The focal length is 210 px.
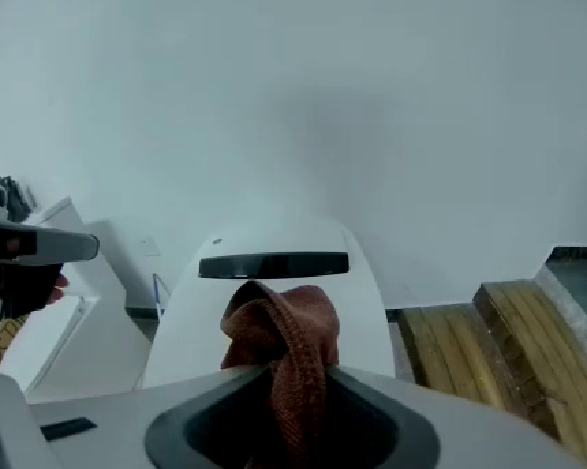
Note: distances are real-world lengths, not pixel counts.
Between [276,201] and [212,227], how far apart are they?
217 millimetres

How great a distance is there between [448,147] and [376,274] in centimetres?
42.9

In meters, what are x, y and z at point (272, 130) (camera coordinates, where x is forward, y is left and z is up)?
(0.461, 0.049, 0.244)

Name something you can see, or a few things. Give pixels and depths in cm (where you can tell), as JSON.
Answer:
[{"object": "toilet", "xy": [362, 316], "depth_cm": 28.9}, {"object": "cloth", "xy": [285, 359]}]

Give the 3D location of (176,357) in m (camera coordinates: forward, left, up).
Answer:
(0.262, 0.185, -0.189)

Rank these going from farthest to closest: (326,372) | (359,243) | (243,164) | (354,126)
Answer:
(359,243) → (243,164) → (354,126) → (326,372)

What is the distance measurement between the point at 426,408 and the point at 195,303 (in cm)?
37.4

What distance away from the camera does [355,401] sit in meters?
0.062

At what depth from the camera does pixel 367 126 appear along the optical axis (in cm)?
43.7

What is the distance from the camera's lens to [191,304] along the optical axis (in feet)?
1.107

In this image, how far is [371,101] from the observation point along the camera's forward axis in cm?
40.9

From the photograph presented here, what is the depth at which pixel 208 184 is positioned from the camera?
0.539 m

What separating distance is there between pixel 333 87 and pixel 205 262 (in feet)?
1.507

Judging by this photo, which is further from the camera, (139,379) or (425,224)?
(139,379)

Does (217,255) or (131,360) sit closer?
(217,255)

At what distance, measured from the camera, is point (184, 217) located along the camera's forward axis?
0.595 m

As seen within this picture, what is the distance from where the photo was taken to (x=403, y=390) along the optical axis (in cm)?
6.0

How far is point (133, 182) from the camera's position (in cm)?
54.2
